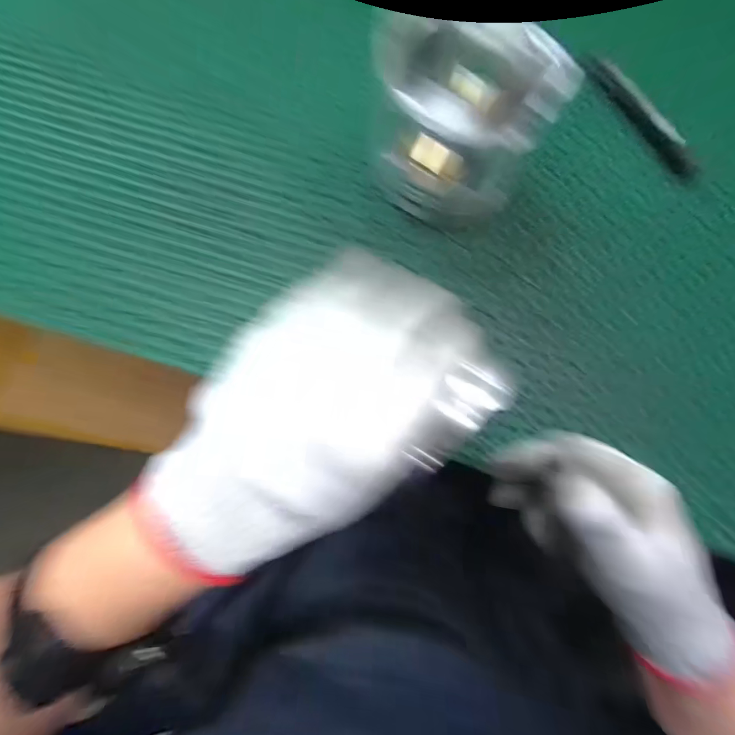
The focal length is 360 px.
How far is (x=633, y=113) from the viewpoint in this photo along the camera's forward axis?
32.4cm

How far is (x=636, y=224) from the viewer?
1.022ft

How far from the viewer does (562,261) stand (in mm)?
301

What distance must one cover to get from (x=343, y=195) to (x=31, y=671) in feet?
1.110

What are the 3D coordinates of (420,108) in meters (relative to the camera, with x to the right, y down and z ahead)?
(0.034, -0.164, 0.228)

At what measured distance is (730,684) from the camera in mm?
186

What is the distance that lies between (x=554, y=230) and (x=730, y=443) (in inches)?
8.52

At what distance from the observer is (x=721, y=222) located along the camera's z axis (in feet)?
1.025

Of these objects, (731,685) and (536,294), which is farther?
(536,294)

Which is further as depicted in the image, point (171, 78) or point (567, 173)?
point (171, 78)

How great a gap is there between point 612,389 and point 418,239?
195 millimetres

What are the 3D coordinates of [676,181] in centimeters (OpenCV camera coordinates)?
(27.1, -16.4, 31.7)

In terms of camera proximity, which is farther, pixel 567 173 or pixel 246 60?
pixel 246 60

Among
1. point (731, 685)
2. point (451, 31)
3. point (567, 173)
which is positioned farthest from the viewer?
point (567, 173)

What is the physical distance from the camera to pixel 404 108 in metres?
0.228

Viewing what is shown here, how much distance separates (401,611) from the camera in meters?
0.283

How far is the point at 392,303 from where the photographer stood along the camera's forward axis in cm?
15.2

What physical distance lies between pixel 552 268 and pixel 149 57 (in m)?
0.689

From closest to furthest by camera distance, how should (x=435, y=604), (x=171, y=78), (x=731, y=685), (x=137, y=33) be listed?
(x=731, y=685) < (x=435, y=604) < (x=137, y=33) < (x=171, y=78)

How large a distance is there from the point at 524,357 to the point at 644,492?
0.128 meters

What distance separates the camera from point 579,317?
0.292 m

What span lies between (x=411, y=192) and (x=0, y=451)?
1.105 meters

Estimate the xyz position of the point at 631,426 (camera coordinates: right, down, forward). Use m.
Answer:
(0.203, 0.046, 0.277)
